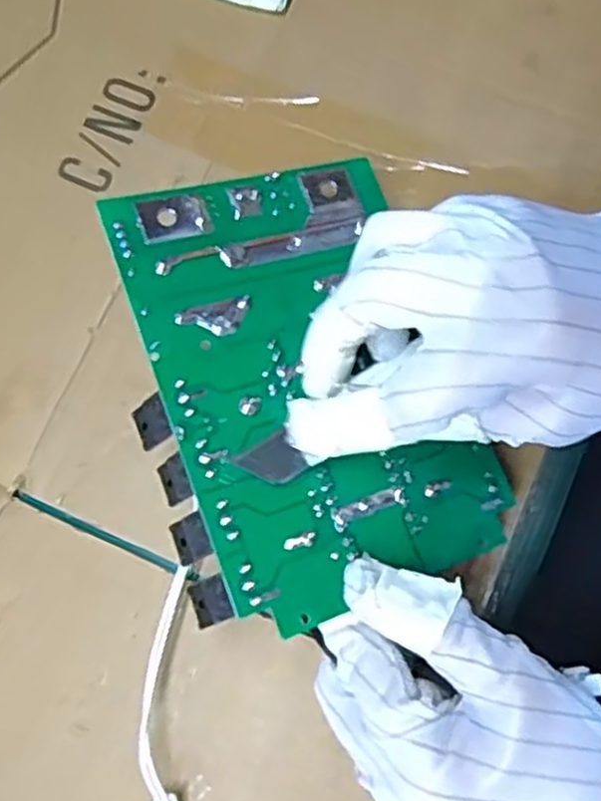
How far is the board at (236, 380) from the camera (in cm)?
29.2
